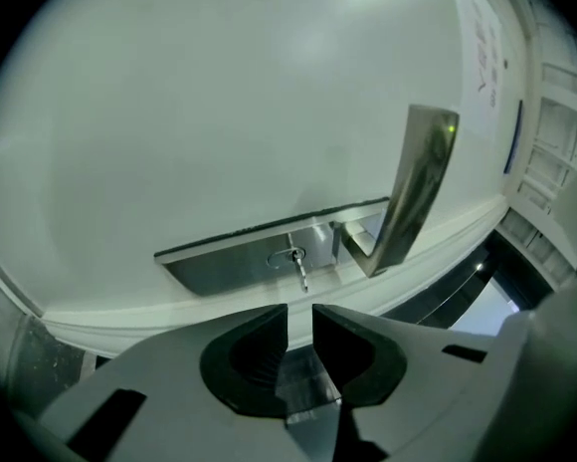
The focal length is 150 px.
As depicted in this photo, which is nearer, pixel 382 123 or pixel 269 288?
pixel 382 123

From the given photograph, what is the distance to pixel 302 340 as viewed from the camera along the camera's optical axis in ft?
0.62

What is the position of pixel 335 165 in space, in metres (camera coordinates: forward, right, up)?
(0.104, 0.035, 0.049)

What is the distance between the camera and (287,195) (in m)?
0.11

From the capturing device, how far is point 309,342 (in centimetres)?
19.2

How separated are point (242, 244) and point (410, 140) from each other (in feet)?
0.44

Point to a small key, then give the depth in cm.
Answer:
(296,263), 14.1 cm

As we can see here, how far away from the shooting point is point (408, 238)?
0.285 ft

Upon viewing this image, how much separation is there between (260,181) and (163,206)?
7.1 centimetres

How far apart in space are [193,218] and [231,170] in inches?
1.79

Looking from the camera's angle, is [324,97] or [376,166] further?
[376,166]

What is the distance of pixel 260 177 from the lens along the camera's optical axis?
9.7 cm

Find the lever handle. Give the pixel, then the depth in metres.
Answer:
(416, 184), 0.066 metres

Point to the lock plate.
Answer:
(236,261)

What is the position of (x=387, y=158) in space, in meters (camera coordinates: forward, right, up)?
(0.107, 0.084, 0.063)

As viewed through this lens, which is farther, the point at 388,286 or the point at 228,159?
the point at 388,286

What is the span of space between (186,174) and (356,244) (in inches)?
5.67

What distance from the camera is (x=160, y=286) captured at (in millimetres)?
132

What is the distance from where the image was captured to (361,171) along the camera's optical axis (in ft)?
0.36

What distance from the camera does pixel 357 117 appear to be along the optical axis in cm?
8.5
